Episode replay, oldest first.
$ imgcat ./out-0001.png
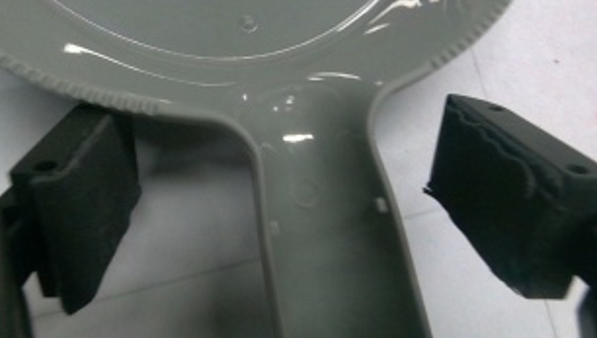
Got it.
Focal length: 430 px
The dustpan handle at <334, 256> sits 8.9 centimetres from the camera.
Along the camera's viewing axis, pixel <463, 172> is 9.7 centimetres out.
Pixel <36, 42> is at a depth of 8.5 centimetres.
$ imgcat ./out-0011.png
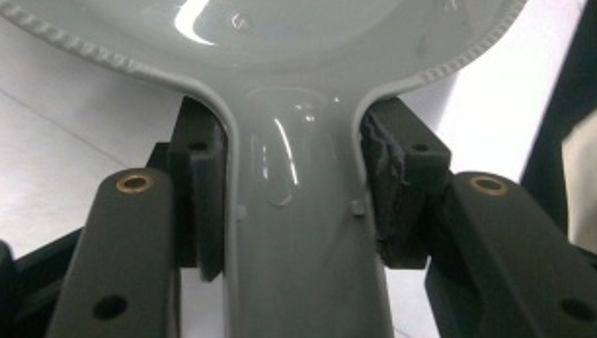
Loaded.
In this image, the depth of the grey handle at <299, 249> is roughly 8.4 centimetres.
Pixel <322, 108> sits 10.0 centimetres from the camera.
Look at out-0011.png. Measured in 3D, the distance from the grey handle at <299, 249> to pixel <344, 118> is 3.3 centimetres.
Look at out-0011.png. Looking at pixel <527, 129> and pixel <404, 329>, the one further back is pixel <527, 129>.
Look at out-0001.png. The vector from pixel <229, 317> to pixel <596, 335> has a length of 7.6 centimetres.
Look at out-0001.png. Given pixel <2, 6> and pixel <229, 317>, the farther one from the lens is pixel <229, 317>.
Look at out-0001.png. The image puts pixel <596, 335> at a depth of 7.2 centimetres.
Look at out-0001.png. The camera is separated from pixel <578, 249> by 7.9 centimetres.
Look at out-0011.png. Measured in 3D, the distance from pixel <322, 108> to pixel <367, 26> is 4.8 centimetres.
